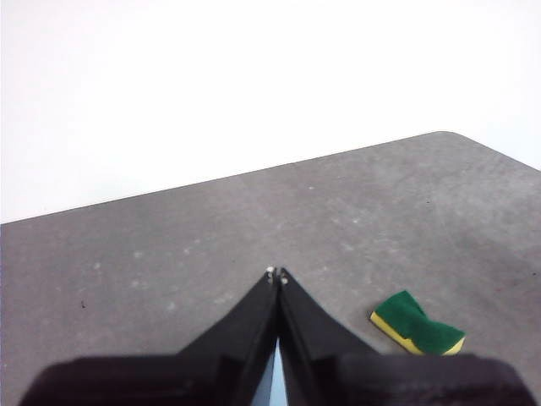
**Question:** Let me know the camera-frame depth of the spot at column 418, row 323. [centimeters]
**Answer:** 50.6

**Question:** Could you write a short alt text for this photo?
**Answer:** A dark gripper hovers over a grey-brown surface with a green and yellow item to the right and something pale blue below.

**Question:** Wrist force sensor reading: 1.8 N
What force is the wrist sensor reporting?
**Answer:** The wrist sensor is reporting a force of 1.8 N.

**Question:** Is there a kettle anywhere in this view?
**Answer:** No, there is no kettle in view.

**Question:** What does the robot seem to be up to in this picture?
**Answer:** It seems to be working over a tabletop, perhaps about to handle one of the items on it.

